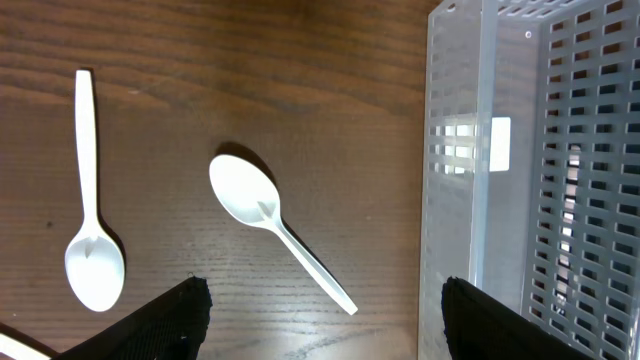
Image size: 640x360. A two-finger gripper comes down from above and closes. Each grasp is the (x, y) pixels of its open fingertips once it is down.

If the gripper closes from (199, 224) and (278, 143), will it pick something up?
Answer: Yes

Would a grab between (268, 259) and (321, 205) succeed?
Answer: No

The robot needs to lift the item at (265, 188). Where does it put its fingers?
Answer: [[229, 227], [282, 169]]

